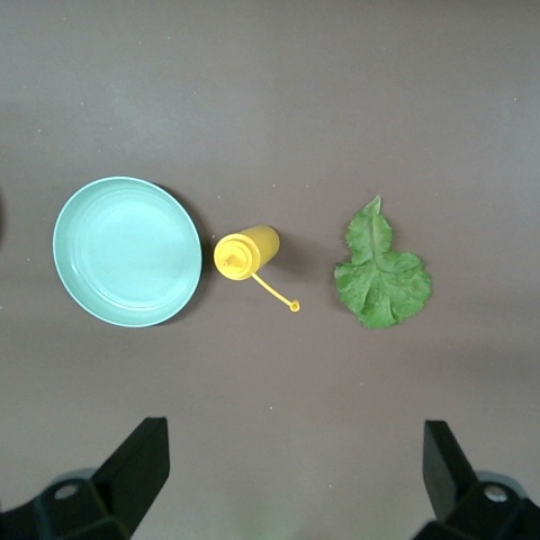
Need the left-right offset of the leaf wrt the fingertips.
right 8.8 cm
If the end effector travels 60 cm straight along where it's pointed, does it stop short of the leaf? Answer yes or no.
no
